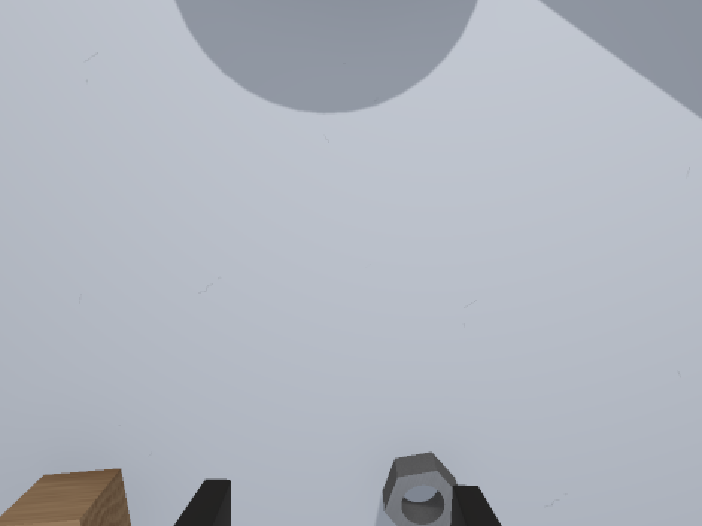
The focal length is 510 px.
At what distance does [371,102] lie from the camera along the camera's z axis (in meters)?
0.183

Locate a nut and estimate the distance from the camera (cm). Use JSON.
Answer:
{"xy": [424, 511], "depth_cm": 20.1}

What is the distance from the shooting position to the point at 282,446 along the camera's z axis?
204 mm

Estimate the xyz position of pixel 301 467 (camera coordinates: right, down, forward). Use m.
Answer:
(-0.020, 0.082, 0.206)

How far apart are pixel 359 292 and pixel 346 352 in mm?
24

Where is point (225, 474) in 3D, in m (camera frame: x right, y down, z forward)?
(-0.050, 0.085, 0.206)

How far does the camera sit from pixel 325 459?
20.5cm

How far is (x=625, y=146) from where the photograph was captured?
0.185 m

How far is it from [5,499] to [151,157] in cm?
15.1

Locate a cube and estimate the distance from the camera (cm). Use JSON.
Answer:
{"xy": [67, 514], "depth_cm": 17.9}

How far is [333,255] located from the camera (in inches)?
7.55

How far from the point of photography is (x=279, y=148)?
18.6 centimetres

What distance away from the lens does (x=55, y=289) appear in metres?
0.195

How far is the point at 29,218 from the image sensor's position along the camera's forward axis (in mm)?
190

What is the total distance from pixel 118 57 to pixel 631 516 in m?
0.264

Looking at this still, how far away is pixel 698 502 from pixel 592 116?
0.528 feet

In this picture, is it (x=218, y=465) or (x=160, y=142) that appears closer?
(x=160, y=142)

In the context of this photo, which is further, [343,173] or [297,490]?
[297,490]
